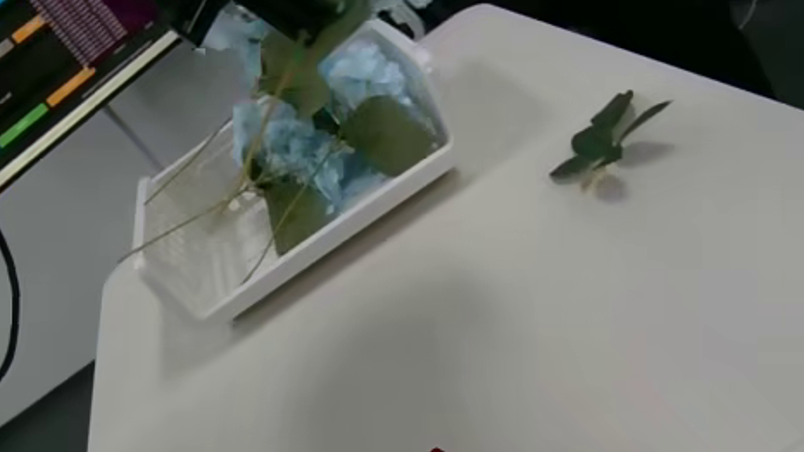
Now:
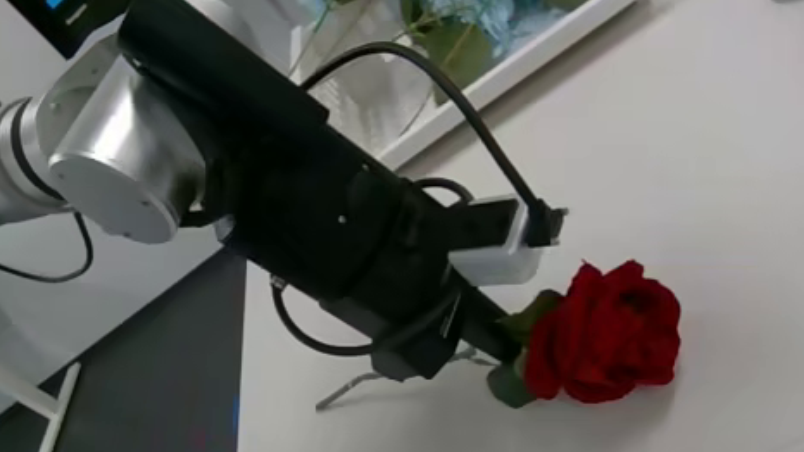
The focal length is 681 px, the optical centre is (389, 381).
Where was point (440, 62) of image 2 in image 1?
[279, 216]
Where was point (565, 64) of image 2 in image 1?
[390, 223]
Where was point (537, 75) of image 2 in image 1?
[366, 231]
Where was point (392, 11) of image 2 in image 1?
[234, 169]
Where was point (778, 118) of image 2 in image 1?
[561, 282]
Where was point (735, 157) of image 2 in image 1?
[529, 316]
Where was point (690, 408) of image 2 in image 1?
out of view
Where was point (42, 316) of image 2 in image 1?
out of view
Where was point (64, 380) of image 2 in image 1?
out of view
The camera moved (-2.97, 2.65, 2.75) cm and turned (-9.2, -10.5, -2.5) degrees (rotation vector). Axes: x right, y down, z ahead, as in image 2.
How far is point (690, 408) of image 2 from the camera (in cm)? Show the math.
In image 1: out of view, so can't triangulate
Depth ≈ 37.4 cm
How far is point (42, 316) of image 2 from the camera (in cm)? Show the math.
In image 1: out of view, so can't triangulate
Depth ≈ 289.3 cm
